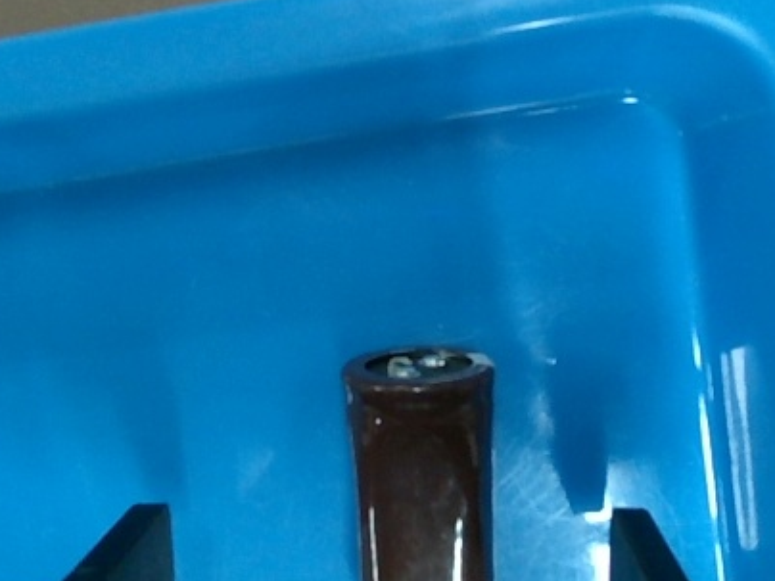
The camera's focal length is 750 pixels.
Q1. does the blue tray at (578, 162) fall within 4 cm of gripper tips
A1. No

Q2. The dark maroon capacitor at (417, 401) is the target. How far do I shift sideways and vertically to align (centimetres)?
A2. Right: 0.7 cm, up: 4.0 cm

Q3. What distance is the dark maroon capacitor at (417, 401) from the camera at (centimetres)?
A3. 13.8 cm

